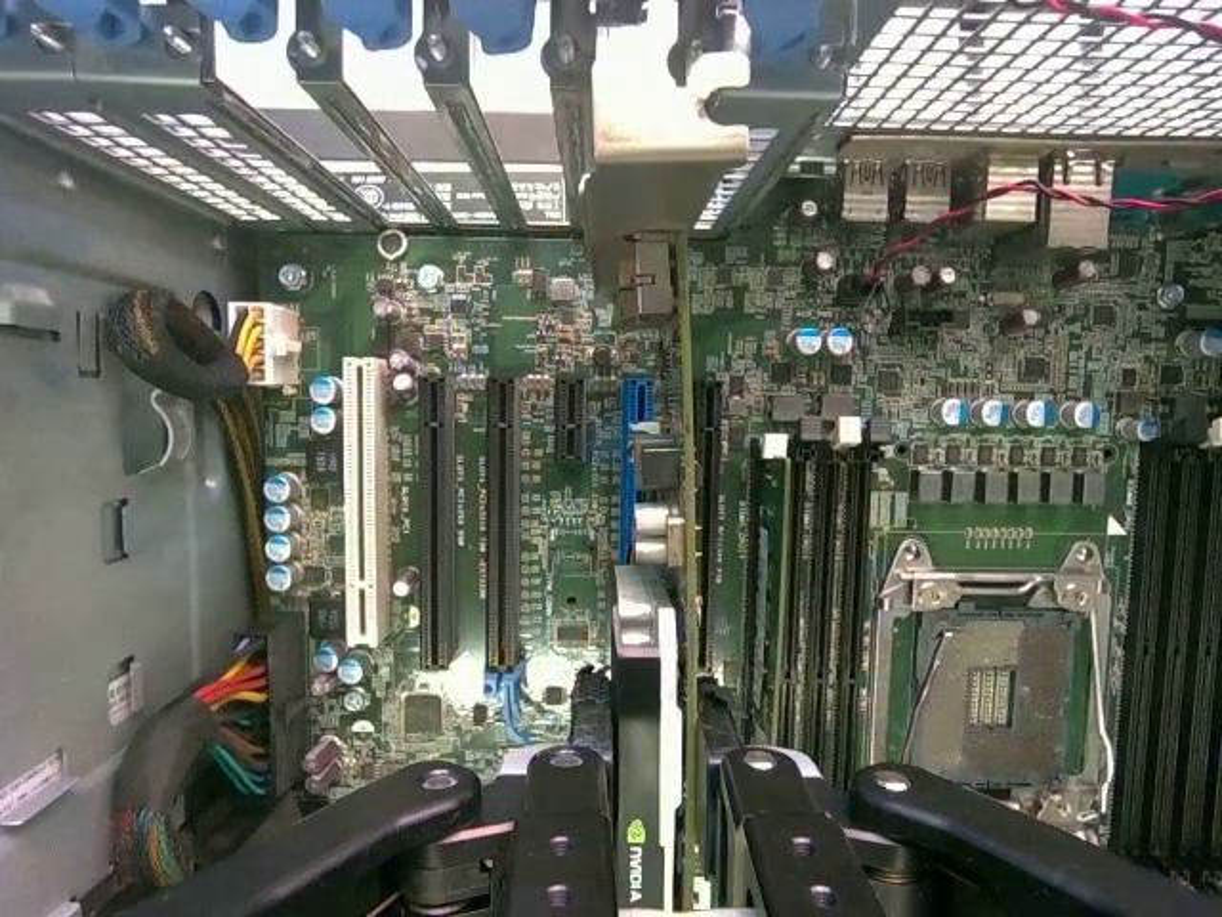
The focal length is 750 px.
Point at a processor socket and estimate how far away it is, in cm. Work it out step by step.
Position in the image: (993, 673)
Opposite edges: (872, 659), (1094, 666)
Apparent span = sqrt((1094 - 872)**2 + (666 - 659)**2) = 222 px
Physical span ~ 7.3 cm
Distance from the camera = focal length * physical span / apparent span = 750 * 7.3 / 222 = 24.7 cm
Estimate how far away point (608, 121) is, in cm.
12.0
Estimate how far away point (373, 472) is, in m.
0.22
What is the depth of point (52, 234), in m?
0.15
